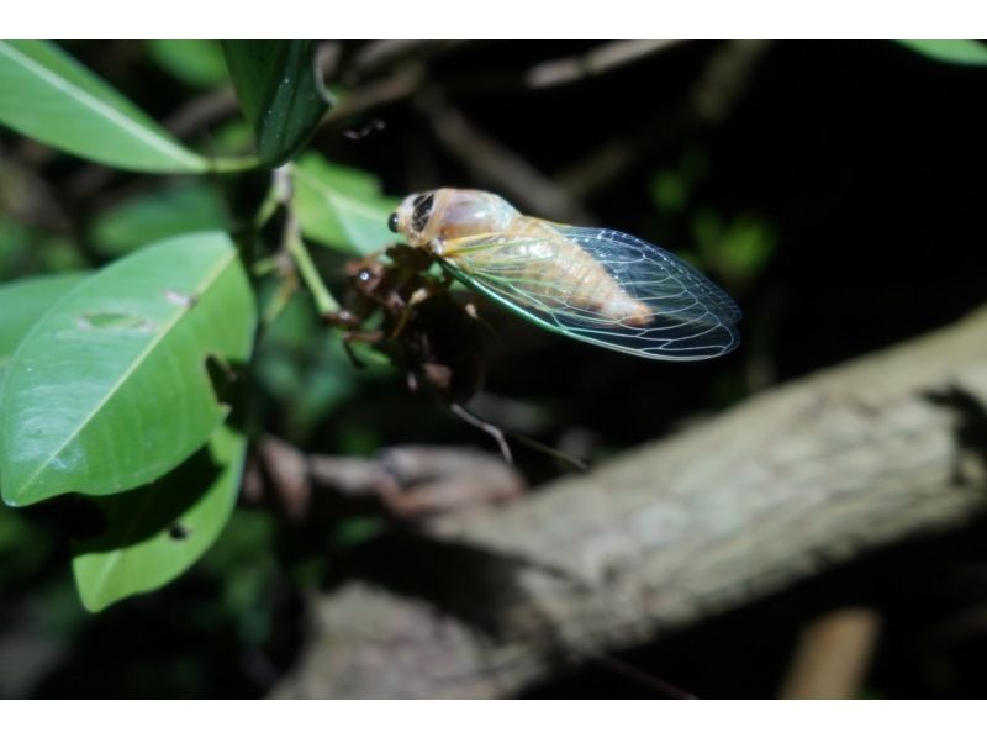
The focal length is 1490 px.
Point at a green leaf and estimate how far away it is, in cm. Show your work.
Pixel: (161, 525)
Edges: (82, 599), (244, 448)
Size in the image = sqrt((244 - 82)**2 + (599 - 448)**2) = 221 px
Real size ~ 2.8 cm
Distance from the camera = focal length * real size / size in the image = 1490 * 2.8 / 221 = 18.9 cm
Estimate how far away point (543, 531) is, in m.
0.246
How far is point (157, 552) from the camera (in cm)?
18.7
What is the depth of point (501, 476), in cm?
26.4
